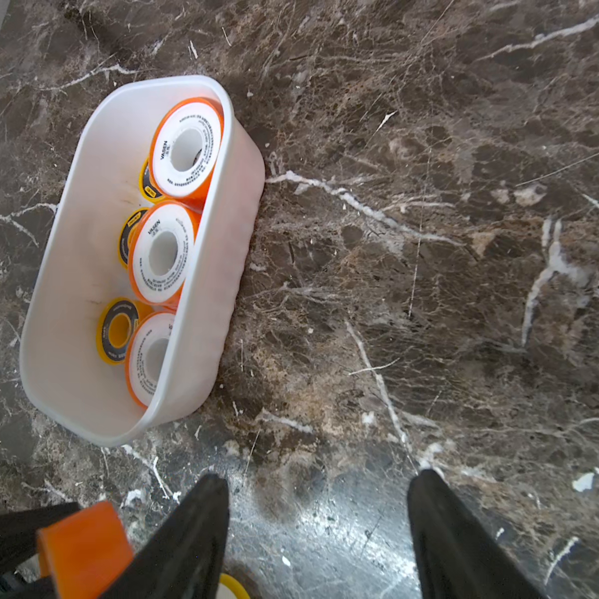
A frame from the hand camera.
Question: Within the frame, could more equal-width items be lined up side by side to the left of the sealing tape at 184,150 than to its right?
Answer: No.

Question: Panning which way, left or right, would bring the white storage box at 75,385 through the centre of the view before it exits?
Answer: Left.

